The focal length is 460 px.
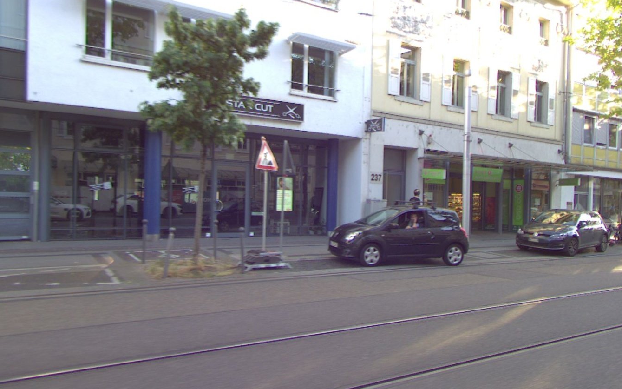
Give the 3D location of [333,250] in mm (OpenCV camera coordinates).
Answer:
(562, 1367, 11573)

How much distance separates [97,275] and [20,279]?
1237mm

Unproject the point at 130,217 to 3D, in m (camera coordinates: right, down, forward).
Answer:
(-5.63, 0.68, 14.01)

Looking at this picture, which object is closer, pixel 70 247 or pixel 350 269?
pixel 350 269

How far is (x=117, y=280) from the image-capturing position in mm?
8071

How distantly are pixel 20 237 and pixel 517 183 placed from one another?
69.9 ft

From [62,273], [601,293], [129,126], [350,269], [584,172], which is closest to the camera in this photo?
[601,293]

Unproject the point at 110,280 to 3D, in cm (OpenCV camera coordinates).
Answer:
(-359, 148, 801)

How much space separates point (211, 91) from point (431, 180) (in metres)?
13.1

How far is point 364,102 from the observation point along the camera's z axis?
17.2 metres

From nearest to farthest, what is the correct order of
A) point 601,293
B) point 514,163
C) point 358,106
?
point 601,293 → point 358,106 → point 514,163

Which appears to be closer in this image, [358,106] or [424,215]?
[424,215]

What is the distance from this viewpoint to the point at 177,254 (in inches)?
423

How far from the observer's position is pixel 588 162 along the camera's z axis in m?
25.9

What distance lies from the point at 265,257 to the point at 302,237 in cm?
554

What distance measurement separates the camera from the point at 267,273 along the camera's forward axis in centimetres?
917

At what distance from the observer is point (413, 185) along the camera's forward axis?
18543mm

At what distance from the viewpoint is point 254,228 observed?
59.5 ft

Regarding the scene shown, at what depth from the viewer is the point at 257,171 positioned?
11280 millimetres

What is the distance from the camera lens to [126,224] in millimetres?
13775

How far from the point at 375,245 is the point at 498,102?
46.8ft

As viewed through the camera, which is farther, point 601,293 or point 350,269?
point 350,269

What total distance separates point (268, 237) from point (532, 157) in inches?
490
